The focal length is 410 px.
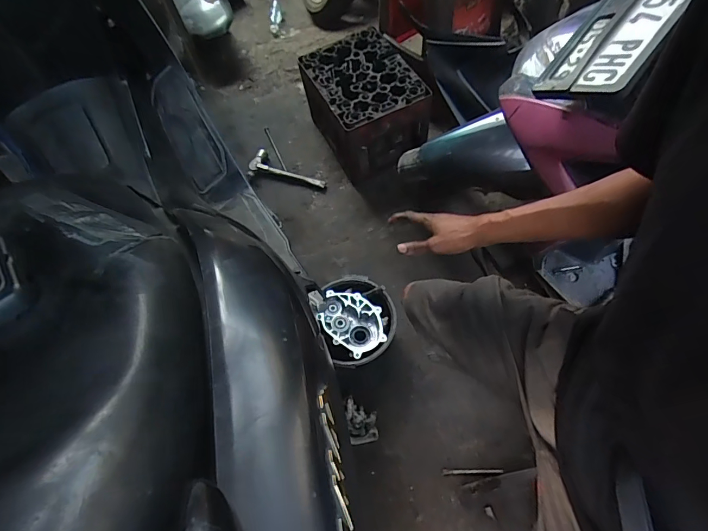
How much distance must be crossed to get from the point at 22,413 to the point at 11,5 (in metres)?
0.72

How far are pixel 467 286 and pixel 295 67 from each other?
1504mm

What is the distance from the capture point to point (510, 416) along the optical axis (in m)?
1.04

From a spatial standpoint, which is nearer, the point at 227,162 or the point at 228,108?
the point at 227,162

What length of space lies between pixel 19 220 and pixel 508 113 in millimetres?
718

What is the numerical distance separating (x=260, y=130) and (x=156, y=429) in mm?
1539

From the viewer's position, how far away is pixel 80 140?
0.79 meters

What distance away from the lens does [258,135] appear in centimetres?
158.7

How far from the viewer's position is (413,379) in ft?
3.59

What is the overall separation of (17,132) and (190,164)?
13.95 inches

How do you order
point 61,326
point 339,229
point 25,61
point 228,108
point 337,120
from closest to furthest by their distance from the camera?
point 61,326, point 25,61, point 337,120, point 339,229, point 228,108

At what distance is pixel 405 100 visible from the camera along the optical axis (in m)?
1.22

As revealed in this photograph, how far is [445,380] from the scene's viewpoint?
110.6cm

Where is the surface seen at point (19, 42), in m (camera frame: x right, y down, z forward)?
(-0.558, -0.372, 0.675)

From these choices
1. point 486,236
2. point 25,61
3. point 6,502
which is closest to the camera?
point 6,502

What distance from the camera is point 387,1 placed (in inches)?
51.36

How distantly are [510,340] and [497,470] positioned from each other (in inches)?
20.65

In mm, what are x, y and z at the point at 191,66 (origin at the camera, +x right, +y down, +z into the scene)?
(-705, -862, 1755)

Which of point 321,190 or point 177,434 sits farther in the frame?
point 321,190

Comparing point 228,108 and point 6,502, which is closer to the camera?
point 6,502

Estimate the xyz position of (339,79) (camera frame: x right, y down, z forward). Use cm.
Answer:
(-4.8, -60.3, 131.3)

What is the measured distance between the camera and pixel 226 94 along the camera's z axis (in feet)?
5.79

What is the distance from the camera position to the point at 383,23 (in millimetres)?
1363
